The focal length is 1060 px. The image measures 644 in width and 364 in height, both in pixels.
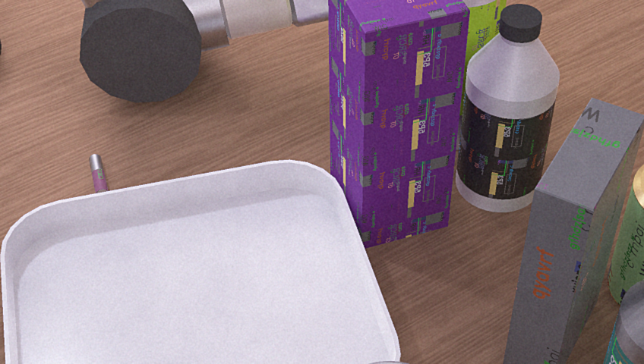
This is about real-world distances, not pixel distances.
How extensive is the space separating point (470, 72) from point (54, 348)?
1.209 feet

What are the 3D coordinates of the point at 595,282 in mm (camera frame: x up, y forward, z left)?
(-70, 735, -190)

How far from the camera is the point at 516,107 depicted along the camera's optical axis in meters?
0.78

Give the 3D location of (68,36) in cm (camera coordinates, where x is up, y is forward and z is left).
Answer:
(14.3, 103.6, 24.8)

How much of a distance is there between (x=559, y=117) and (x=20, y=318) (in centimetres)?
48.8

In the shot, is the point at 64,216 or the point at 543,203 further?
the point at 64,216

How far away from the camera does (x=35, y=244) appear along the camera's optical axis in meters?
0.84

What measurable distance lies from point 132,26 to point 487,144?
0.31m

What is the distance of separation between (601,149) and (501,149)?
0.18 m

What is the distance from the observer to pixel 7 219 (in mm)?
863

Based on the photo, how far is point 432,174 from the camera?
31.46 inches

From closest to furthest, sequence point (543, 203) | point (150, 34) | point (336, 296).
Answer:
point (543, 203) → point (336, 296) → point (150, 34)

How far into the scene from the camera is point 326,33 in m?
1.03

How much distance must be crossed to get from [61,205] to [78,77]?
7.78 inches

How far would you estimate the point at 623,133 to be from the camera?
0.65m

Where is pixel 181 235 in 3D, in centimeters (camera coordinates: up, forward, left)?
(-4.3, 84.3, 11.2)

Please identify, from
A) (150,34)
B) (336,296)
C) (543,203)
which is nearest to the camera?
(543,203)

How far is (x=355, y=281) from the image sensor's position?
80.7cm

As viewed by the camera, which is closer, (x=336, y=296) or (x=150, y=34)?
(x=336, y=296)

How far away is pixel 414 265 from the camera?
821mm

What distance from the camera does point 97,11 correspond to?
890 millimetres

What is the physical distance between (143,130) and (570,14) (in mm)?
436

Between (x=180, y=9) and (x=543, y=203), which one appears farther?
(x=180, y=9)
